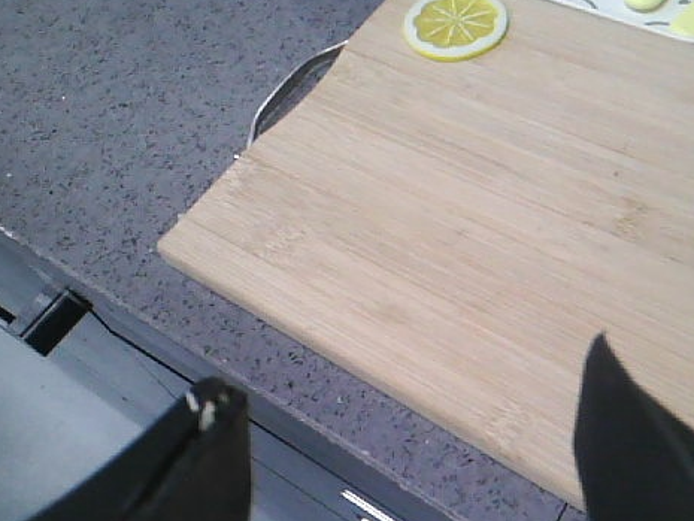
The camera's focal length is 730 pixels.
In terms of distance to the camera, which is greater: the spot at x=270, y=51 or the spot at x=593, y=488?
spot at x=270, y=51
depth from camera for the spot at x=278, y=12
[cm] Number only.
46.3
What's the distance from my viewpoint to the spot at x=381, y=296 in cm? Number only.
32.2
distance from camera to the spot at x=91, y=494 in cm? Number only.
8.3
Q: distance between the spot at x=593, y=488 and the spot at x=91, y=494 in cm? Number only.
6.7
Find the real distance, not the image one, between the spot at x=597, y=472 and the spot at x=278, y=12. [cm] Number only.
41.3
